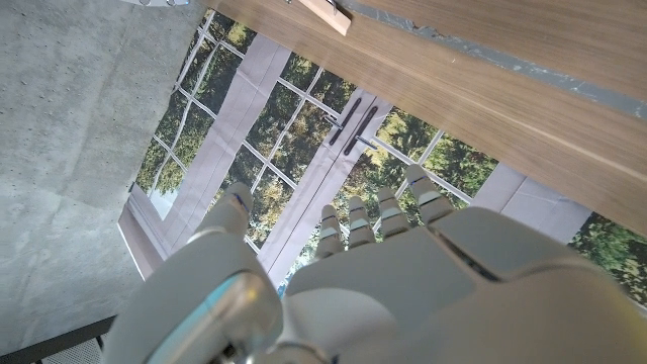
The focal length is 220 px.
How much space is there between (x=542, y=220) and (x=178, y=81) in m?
1.045

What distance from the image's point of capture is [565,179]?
322mm

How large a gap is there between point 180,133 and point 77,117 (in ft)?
0.942

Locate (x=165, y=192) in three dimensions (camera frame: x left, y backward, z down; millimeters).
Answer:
(540, -761, -1)

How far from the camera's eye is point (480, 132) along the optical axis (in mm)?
359

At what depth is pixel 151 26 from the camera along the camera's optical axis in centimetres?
71.5

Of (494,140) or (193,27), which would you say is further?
(193,27)

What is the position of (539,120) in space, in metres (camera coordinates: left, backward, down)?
(-0.237, -0.247, -0.073)

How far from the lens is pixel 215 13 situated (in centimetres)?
73.7

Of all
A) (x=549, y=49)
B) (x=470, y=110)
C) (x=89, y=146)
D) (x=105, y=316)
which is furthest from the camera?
(x=105, y=316)

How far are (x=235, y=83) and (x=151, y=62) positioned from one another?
33.6cm

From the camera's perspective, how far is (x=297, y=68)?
60.0 centimetres

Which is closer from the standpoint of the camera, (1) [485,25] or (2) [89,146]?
(1) [485,25]

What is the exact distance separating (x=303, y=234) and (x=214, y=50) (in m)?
0.624

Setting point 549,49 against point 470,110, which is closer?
point 549,49

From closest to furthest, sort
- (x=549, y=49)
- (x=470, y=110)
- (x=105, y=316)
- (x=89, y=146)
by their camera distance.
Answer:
(x=549, y=49)
(x=470, y=110)
(x=89, y=146)
(x=105, y=316)

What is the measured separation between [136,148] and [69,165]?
184mm

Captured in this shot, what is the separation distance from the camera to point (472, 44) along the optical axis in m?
0.210

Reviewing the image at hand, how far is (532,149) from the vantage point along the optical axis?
0.307 meters

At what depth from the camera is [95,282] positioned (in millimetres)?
968

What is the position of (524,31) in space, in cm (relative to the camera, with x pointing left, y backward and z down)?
(-15.0, -16.9, -11.1)

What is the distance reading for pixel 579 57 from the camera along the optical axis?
0.529 ft

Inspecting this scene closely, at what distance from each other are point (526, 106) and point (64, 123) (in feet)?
3.605
